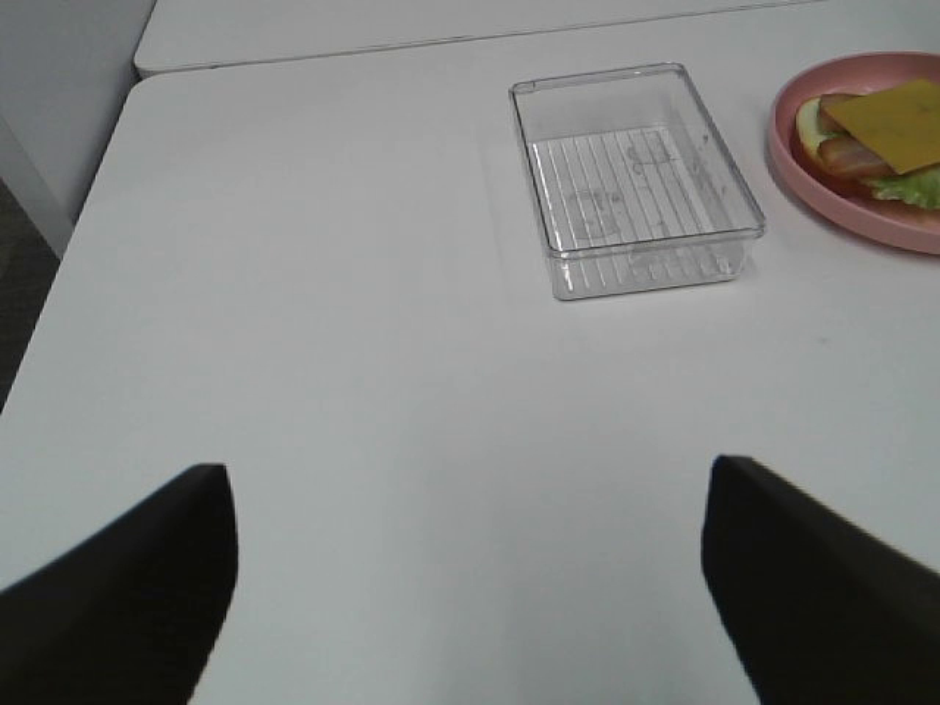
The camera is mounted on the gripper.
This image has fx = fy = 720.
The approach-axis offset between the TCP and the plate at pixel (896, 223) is 35.1 centimetres.
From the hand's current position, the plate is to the right.
